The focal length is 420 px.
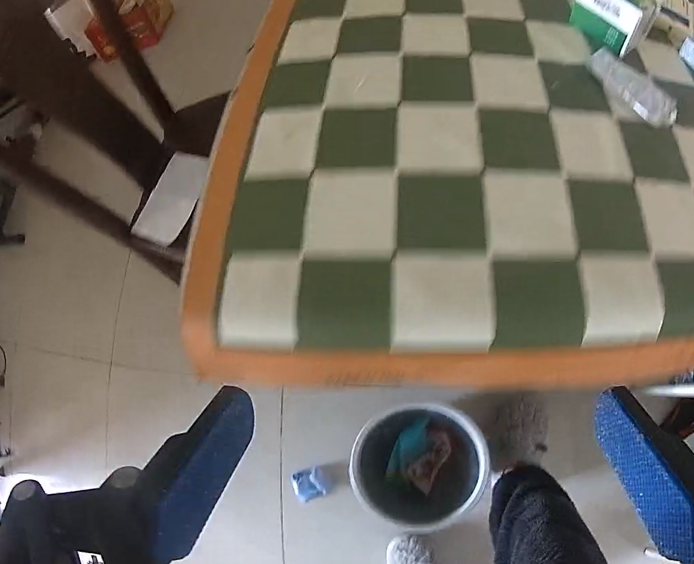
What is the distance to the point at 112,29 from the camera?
1.990 ft

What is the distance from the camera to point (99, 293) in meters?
1.213

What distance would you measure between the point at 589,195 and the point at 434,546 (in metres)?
0.891

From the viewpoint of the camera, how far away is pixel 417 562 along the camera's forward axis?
2.534 ft

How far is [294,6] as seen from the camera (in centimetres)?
45.2

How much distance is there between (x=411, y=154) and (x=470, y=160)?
0.051 meters

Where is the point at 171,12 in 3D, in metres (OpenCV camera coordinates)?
(-0.970, -1.338, 1.668)

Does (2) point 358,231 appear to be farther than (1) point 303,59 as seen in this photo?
No

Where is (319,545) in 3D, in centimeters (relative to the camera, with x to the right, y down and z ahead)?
(-9.6, 65.1, 88.6)

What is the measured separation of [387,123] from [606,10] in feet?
1.009

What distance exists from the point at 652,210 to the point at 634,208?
0.067 ft

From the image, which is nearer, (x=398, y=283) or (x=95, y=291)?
(x=398, y=283)

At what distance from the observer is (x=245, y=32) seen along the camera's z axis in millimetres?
1507

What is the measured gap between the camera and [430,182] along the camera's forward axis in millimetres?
333

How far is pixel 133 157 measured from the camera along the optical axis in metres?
0.726

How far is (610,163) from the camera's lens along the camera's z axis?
0.315 metres

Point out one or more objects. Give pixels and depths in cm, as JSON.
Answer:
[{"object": "bottle", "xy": [633, 87], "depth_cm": 33.5}, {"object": "bin", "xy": [419, 464], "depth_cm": 82.4}]

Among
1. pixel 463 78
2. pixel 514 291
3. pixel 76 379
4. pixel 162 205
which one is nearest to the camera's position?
pixel 514 291
